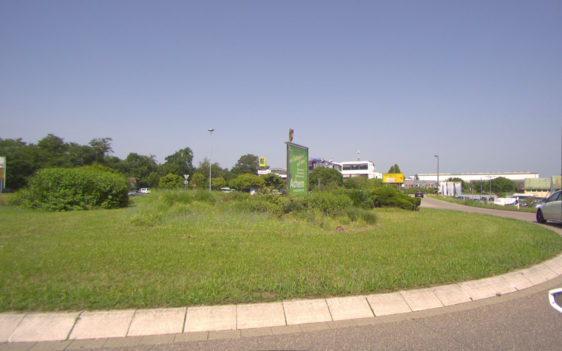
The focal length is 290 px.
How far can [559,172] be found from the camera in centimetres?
7142

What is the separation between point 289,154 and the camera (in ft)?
48.7

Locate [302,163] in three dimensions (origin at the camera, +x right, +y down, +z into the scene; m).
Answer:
(1.08, -0.80, 16.30)

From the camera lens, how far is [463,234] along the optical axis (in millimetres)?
7544

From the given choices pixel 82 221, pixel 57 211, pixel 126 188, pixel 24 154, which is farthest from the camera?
pixel 24 154

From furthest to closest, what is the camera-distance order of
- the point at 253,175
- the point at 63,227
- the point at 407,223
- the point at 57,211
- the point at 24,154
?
the point at 24,154 → the point at 253,175 → the point at 57,211 → the point at 407,223 → the point at 63,227

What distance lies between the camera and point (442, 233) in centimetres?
724

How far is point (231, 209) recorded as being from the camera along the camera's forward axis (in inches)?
360

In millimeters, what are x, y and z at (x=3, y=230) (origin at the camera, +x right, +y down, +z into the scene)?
(-6324, 1157, 6515)

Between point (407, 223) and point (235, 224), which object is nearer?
point (235, 224)

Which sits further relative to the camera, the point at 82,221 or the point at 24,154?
the point at 24,154

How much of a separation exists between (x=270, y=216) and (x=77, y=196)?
29.4 ft

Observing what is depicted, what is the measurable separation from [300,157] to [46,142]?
85687 mm

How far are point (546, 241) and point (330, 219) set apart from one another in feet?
17.1

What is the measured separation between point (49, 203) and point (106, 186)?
200 cm

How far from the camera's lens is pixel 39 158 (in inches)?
2792

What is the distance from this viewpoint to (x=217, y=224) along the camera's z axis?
289 inches

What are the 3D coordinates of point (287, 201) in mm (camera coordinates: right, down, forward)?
(139, 776, 9913)

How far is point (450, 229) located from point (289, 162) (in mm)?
8229

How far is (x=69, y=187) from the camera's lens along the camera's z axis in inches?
465

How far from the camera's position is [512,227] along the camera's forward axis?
869 cm

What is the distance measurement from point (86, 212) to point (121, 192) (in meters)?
4.40

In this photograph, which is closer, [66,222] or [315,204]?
[66,222]
